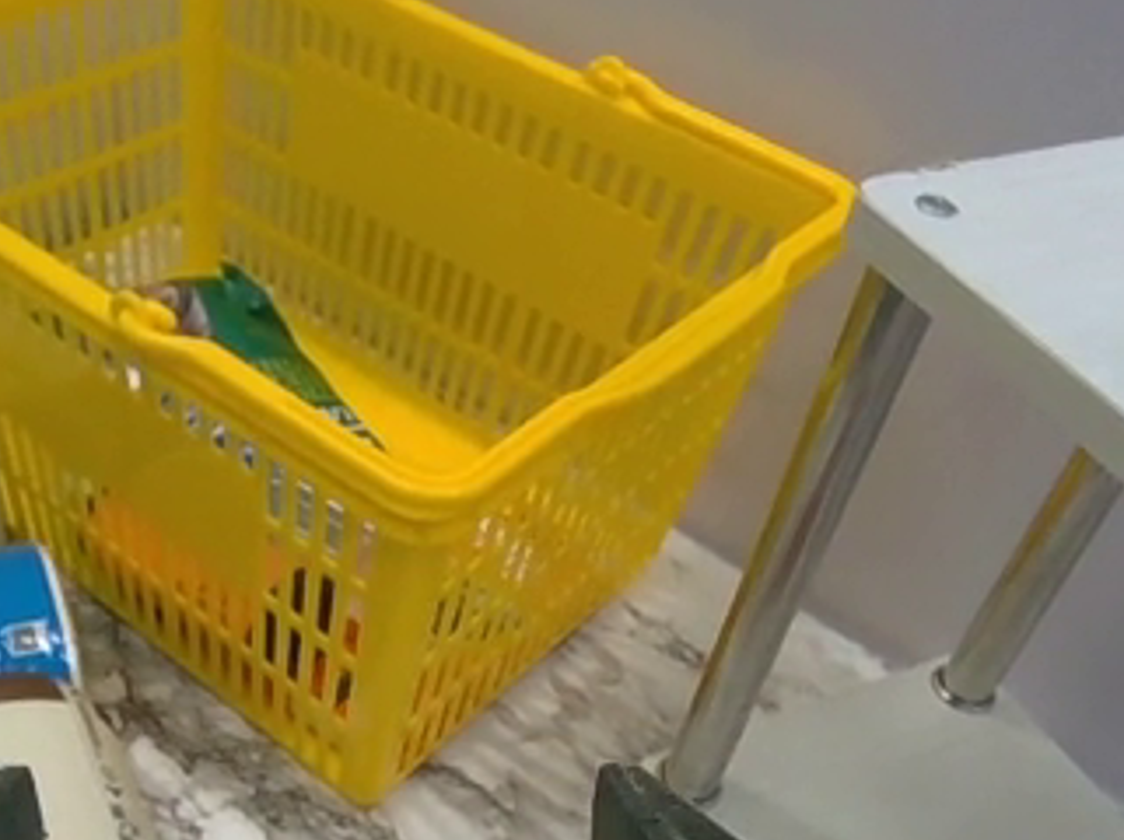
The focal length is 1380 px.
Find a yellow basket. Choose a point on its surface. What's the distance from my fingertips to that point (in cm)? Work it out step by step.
Where the fingertips would meet: at (310, 805), depth ≈ 14.9 cm
Yellow basket: at (533, 257), depth ≈ 75.2 cm
Forward = object depth - fingertip depth = 75.2 - 14.9 = 60.3 cm
Right of the fingertips ≈ 9.8 cm
Down from the fingertips ≈ -22.0 cm
Total distance = sqrt(forward^2 + right^2 + down^2) = sqrt(60.3^2 + 9.8^2 + (-22.0)^2) = 64.9 cm
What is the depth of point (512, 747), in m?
0.693
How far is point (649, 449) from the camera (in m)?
0.625
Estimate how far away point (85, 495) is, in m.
0.662
